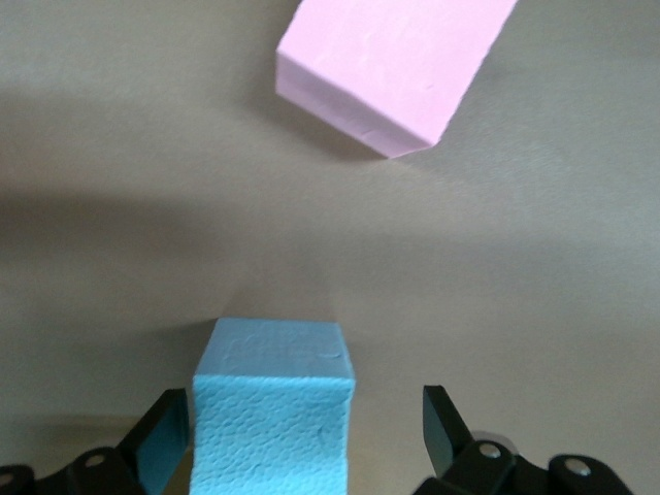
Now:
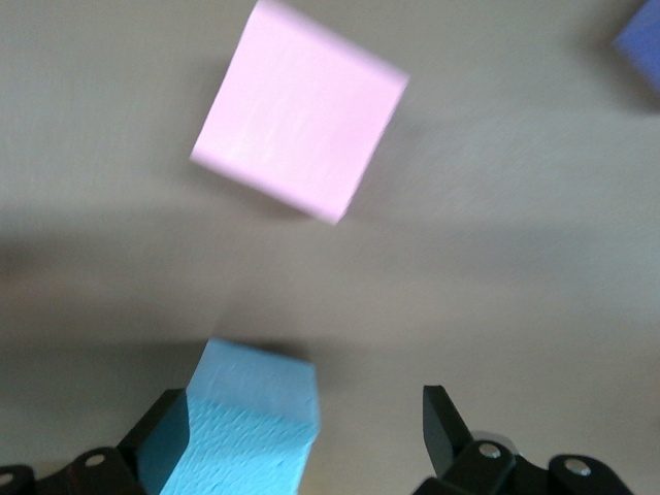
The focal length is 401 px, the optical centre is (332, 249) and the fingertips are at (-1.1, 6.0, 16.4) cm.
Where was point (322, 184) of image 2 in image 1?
[424, 97]
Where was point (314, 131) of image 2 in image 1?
[420, 33]
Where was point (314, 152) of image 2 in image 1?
[418, 57]
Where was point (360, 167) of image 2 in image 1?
[468, 80]
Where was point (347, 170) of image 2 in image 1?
[453, 82]
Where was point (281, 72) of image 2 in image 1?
out of view
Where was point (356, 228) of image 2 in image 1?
[421, 177]
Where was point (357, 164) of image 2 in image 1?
[465, 76]
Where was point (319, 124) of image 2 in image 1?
[427, 24]
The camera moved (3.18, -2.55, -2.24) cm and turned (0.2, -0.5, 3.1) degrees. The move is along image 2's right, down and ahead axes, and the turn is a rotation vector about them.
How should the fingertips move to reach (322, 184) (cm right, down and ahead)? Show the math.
Match in image 1: (424, 97)
Lens distortion: small
With the camera's turn undone = (424, 97) rotated by (-0.2, 0.5, -3.1) degrees = (419, 93)
Parallax in x = 419 - 322 = 97 px
Pixels from centre = 419 - 332 = 87 px
Depth = (focal length * move right - pixels from centre * move ahead) / parallax = (401 * 3.18 - 87 * (-2.24)) / 97 = (1275.18 - (-194.88)) / 97 = 1470.06 / 97 = 15.2 cm
Right of the camera = (x - centre x) * depth / focal length = (322 - 332) * 15.2 / 401 = -0.4 cm
Down from the camera = (y - centre y) * depth / focal length = (184 - 249) * 15.2 / 401 = -2.5 cm
Offset = (right, down, depth) - fingertips = (-0.4, -2.5, 15.2) - (-1.1, 6.0, 16.4) = (0.7, -8.5, -1.2) cm
If I closed now, would that point be between the fingertips? no
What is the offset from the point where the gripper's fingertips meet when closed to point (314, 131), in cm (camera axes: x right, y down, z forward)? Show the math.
Match in image 1: (420, 33)
Lens distortion: small
With the camera's turn undone = (420, 33) rotated by (-0.2, 0.5, -3.1) degrees = (412, 30)
Parallax in y = 30 - 131 = -101 px
Pixels from centre = 30 - 249 = -219 px
Depth = (focal length * move down - pixels from centre * move ahead) / parallax = (401 * (-2.55) - (-219) * (-2.24)) / (-101) = (-1022.55 - 490.56) / (-101) = -1513.11 / (-101) = 15.0 cm
Right of the camera = (x - centre x) * depth / focal length = (314 - 332) * 15.0 / 401 = -0.7 cm
Down from the camera = (y - centre y) * depth / focal length = (131 - 249) * 15.0 / 401 = -4.4 cm
Offset = (right, down, depth) - fingertips = (-0.7, -4.4, 15.0) - (-1.1, 6.0, 16.4) = (0.4, -10.4, -1.4) cm
If I closed now, would that point be between the fingertips? no
